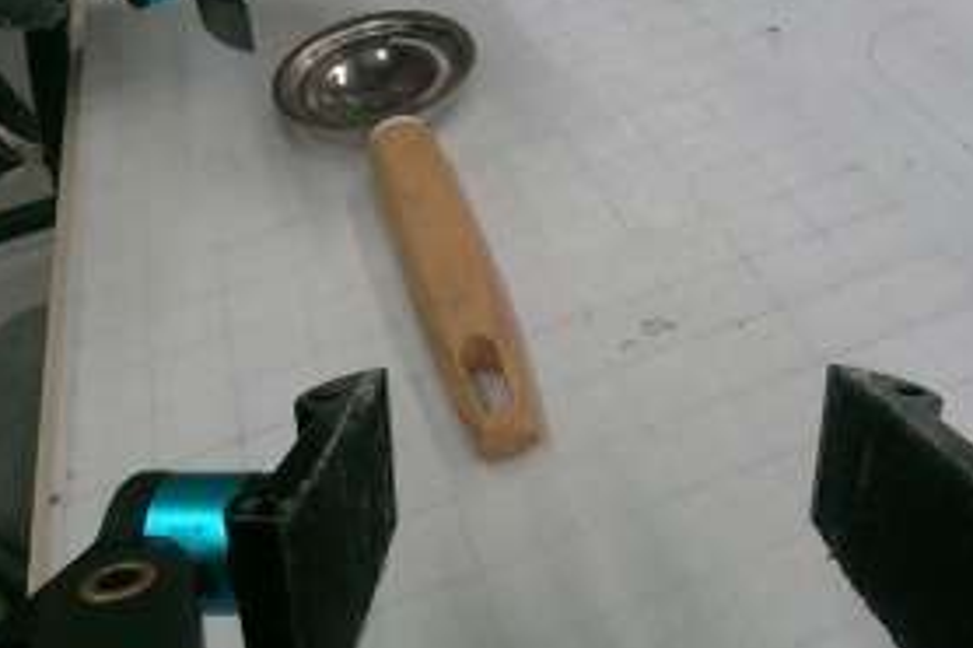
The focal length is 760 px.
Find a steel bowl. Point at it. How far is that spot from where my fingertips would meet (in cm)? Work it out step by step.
Where the fingertips would meet: at (589, 438), depth ≈ 11.2 cm
Steel bowl: at (372, 68), depth ≈ 27.9 cm
Ahead = object depth − fingertip depth = 27.9 − 11.2 = 16.7 cm
Right of the fingertips ≈ -6.6 cm
Down from the fingertips ≈ -12.6 cm
Total distance = √(ahead² + right² + down²) = √(16.7² + (-6.6)² + (-12.6)²) = 21.9 cm
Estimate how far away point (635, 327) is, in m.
0.200
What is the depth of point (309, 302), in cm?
22.4
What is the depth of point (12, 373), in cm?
32.2
